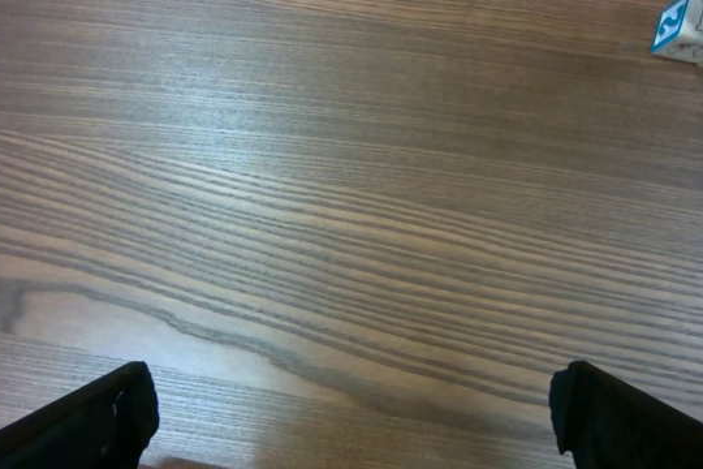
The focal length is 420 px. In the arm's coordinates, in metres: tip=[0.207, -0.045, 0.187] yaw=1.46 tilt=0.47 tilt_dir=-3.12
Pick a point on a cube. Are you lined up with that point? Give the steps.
Cube: pixel (695, 24)
Going straight down, the gripper lands at: (378, 287)
Gap right in the picture ≈ 0.189 m
Gap up in the picture ≈ 0.163 m
Picture right, in the arm's axes = (cos(yaw), sin(yaw)) = (cos(1.46), sin(1.46)) = (0.111, 0.994)
Picture up, in the arm's axes = (-sin(yaw), cos(yaw)) = (-0.994, 0.111)
Move = gap right × picture right + gap up × picture up = 0.189 × (0.111, 0.994) + 0.163 × (-0.994, 0.111) = (-0.141, 0.206) m
Goal = tip + move = (0.207, -0.045) + (-0.141, 0.206) = (0.066, 0.161) m
Length of the move = √((-0.141)² + 0.206²) = 0.250 m
Lined up (within 0.02 m)? 0.250 ≥ 0.02, so no
